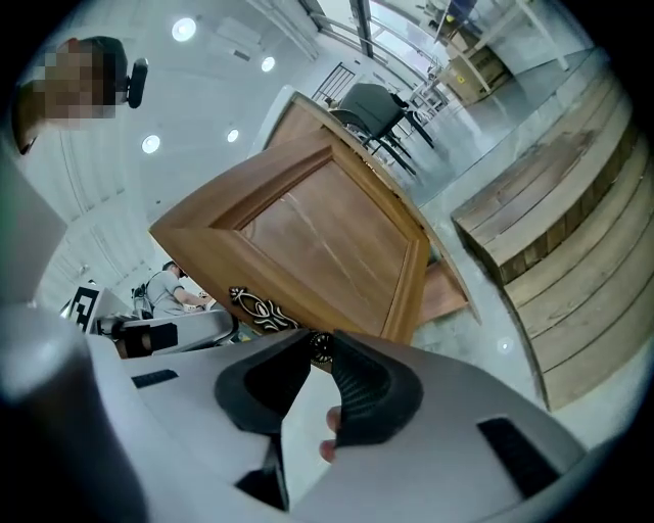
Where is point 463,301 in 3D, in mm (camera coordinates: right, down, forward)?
(395, 133, 340)

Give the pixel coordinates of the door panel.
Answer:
(316, 244)

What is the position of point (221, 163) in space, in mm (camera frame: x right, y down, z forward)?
(-4630, -4089, 5521)

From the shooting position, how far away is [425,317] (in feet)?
1.379

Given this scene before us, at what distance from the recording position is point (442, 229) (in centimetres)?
57.0

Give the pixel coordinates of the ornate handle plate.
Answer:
(257, 308)

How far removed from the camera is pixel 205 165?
16.252 ft

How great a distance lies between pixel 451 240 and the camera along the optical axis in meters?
0.574

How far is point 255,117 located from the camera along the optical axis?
187.81 inches

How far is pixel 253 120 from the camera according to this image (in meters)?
4.785

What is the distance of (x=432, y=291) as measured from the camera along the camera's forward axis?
0.456m

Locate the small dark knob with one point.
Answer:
[320,349]

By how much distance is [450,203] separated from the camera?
507 millimetres
